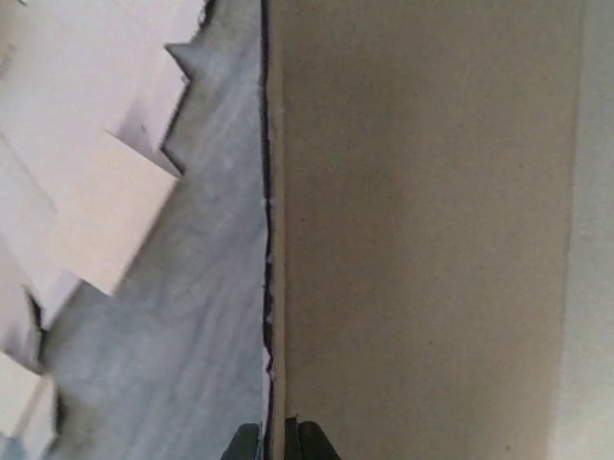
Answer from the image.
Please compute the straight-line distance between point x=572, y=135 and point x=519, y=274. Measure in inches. approx. 1.9in
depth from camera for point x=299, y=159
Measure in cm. approx. 11.7cm
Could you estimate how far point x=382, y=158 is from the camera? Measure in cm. approx. 12.9cm
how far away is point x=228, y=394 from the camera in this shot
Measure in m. approx. 0.286m
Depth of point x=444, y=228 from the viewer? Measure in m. approx. 0.141m
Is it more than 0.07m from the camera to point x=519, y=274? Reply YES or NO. YES
